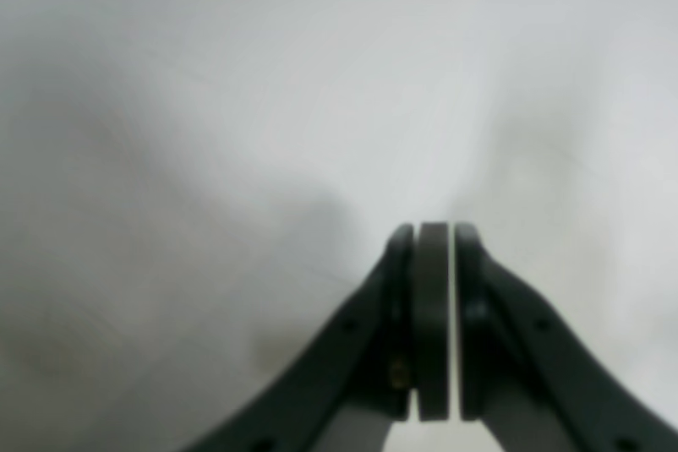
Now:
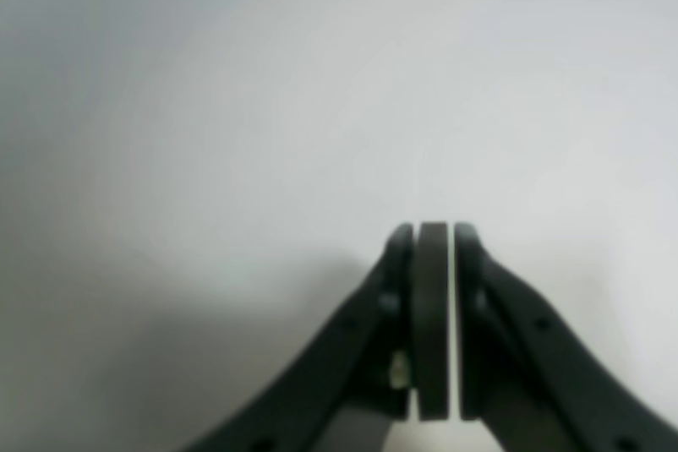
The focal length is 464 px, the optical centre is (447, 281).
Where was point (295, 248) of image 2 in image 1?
[265, 342]
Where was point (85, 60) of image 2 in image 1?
[33, 71]
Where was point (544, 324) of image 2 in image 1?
on the gripper
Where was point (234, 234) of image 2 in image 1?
[203, 317]
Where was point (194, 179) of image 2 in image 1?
[160, 247]
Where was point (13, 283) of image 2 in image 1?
out of view
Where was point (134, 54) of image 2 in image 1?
[91, 74]
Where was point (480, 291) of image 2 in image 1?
on the gripper
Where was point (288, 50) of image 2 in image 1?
[267, 102]
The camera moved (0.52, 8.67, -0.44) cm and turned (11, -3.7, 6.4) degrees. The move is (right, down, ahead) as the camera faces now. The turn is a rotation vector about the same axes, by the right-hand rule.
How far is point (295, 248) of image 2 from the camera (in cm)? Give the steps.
Match in image 1: (265, 342)
Lens distortion: small
With the camera's turn undone = (265, 342) rotated by (-11, 3.7, -6.4) degrees = (304, 453)
Shift in y = 453 − 248 = 205 px
Pixels from centre = 453 − 281 = 172 px
Depth = (focal length × move down − pixels from centre × move ahead) / shift = (464 × 8.67 − 172 × (-0.44)) / 205 = (4022.88 − (-75.68)) / 205 = 4098.56 / 205 = 20.0 cm
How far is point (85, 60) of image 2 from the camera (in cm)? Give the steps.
Match in image 1: (33, 71)
Lens distortion: small
With the camera's turn undone = (33, 71) rotated by (-11, 3.7, -6.4) degrees = (90, 218)
Shift in y = 218 − 60 = 158 px
Pixels from centre = 218 − 281 = -63 px
Depth = (focal length × move down − pixels from centre × move ahead) / shift = (464 × 8.67 − (-63) × (-0.44)) / 158 = (4022.88 − 27.72) / 158 = 3995.16 / 158 = 25.3 cm
